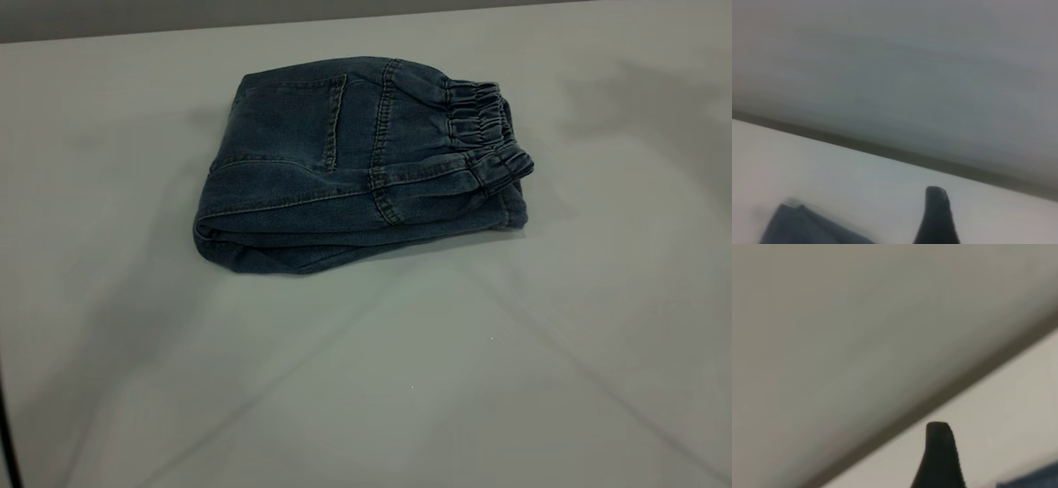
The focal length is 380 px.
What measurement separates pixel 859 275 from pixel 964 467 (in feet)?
1.067

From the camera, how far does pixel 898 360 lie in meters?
0.576

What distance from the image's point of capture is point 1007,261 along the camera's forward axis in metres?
0.512

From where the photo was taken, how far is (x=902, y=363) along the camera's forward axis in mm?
585

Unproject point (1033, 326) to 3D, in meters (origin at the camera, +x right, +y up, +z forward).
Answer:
(0.236, 0.068, 0.651)

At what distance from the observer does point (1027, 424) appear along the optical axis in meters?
0.566

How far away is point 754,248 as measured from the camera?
36.1 centimetres

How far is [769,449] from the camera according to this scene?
1.986ft

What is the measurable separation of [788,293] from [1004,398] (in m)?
0.362

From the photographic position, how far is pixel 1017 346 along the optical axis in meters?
0.639

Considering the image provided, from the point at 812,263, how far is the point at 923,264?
13.4cm

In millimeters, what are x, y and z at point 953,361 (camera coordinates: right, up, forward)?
(99, 7, 636)

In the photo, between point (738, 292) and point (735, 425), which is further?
point (735, 425)

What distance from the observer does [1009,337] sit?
65.1cm

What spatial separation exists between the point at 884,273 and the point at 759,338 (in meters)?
0.162

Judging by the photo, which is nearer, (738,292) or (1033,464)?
(738,292)

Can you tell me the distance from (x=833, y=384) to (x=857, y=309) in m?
0.141

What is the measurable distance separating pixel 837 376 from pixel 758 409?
0.382 feet

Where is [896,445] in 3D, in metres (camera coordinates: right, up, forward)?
(0.001, -0.130, 0.617)

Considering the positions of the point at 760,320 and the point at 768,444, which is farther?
the point at 768,444

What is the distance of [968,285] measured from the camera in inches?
20.28
